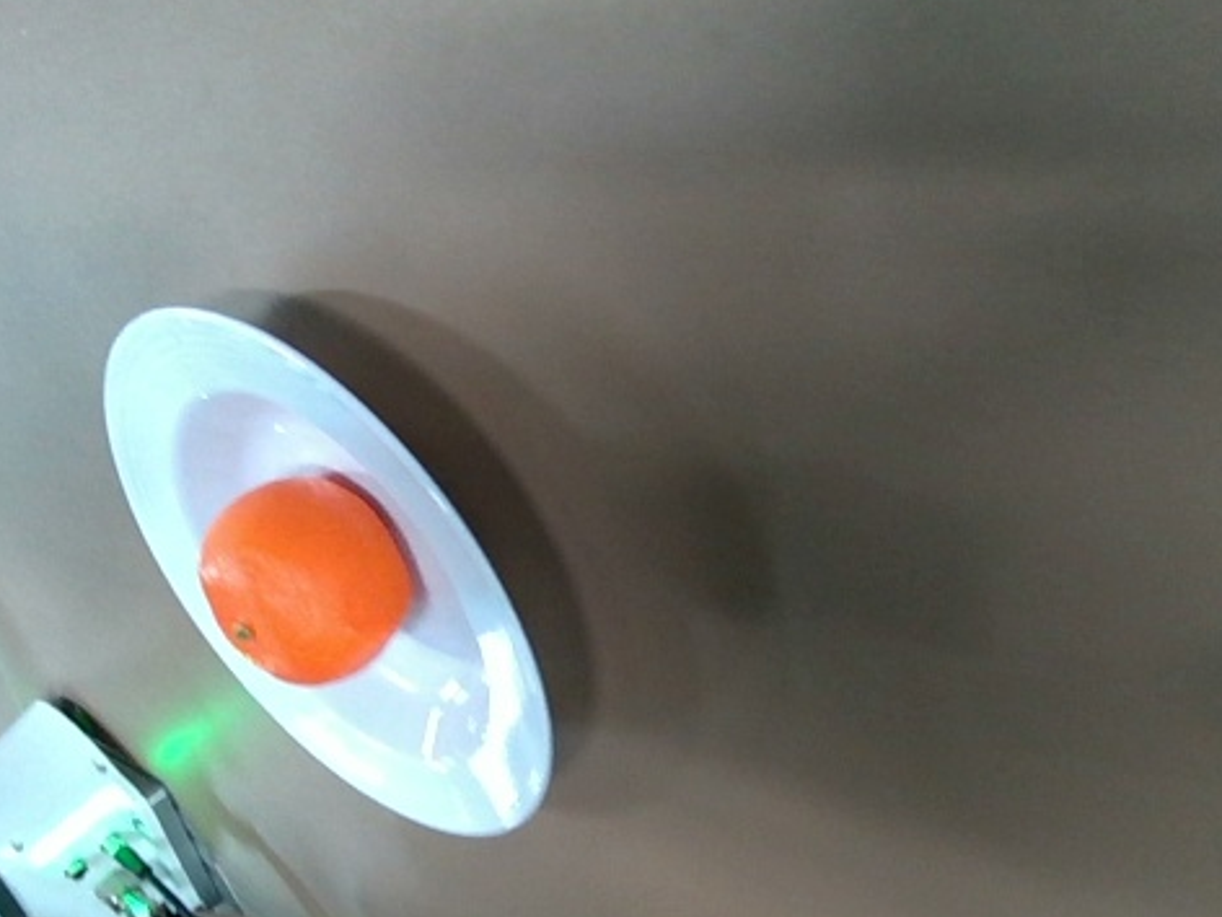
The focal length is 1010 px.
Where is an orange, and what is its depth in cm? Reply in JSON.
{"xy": [306, 576], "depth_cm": 33.2}
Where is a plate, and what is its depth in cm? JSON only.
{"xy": [480, 747], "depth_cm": 37.4}
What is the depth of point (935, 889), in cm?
30.3
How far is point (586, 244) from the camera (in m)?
0.248
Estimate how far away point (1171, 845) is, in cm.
24.2
